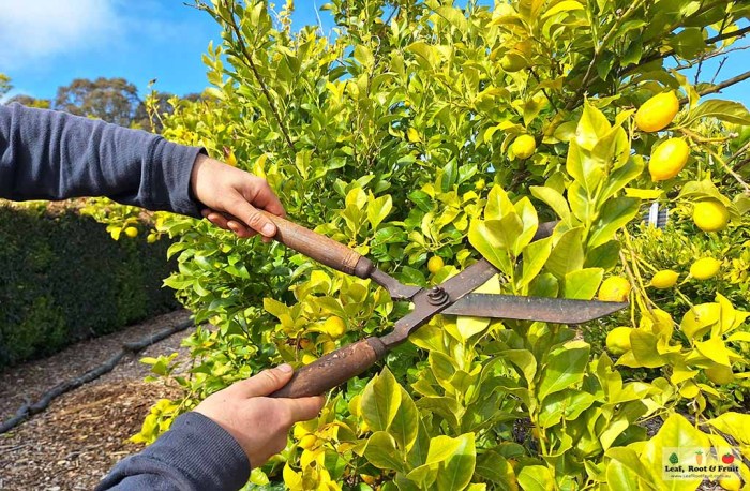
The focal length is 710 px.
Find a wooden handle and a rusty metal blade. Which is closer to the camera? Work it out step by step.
Wooden handle: pixel (333, 369), depth ~ 103.2 cm
Rusty metal blade: pixel (534, 309), depth ~ 89.5 cm
Comparison: 89.5 < 103.2
Closer to the camera: rusty metal blade
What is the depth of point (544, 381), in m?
0.899
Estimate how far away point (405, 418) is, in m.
0.870
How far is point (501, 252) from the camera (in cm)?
90.7
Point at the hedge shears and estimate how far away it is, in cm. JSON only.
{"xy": [421, 302], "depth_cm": 107.3}
